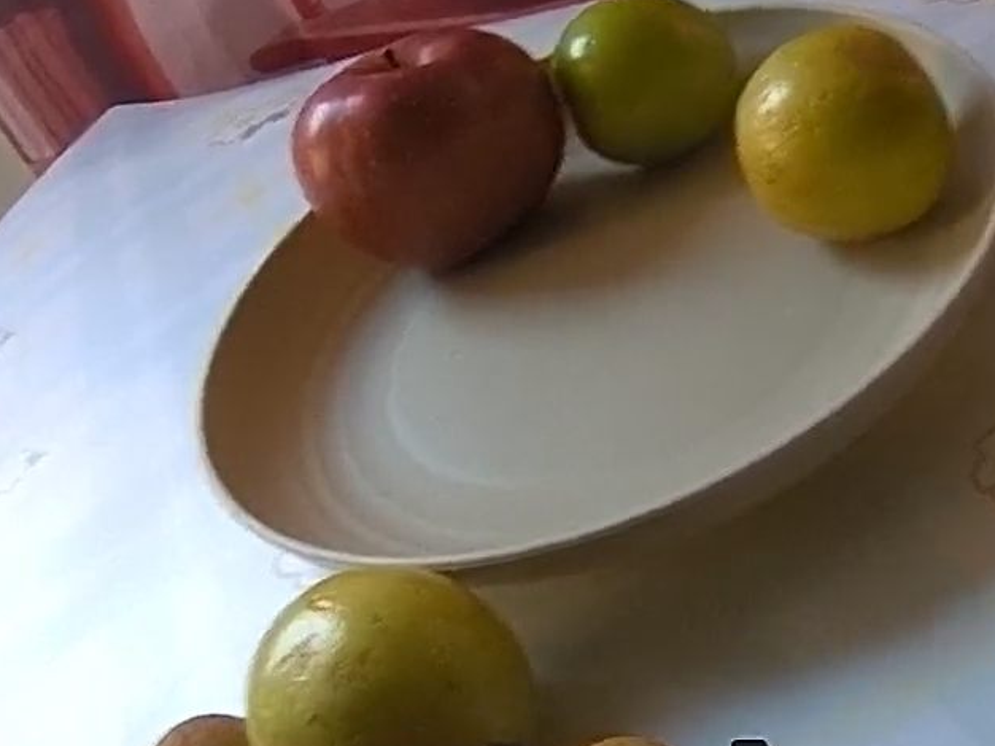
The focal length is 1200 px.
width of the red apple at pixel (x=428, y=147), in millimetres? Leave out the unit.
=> 69
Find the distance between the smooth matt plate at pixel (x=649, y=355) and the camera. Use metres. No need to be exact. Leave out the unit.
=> 0.26
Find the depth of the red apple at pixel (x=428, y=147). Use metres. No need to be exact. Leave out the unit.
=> 0.28
